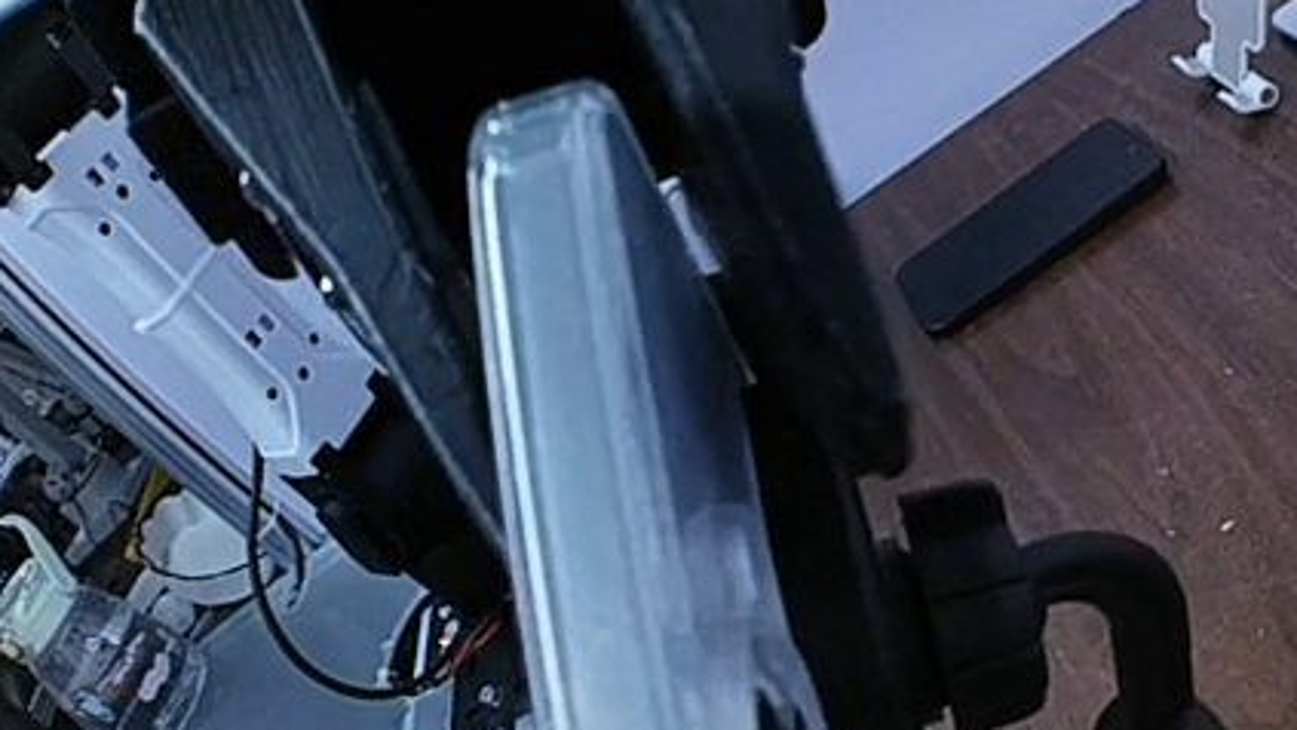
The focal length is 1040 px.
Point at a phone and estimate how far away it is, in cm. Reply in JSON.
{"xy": [1111, 167], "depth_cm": 49.1}
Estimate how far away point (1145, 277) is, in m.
0.440
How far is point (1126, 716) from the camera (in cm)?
14.3
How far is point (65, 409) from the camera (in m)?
1.195
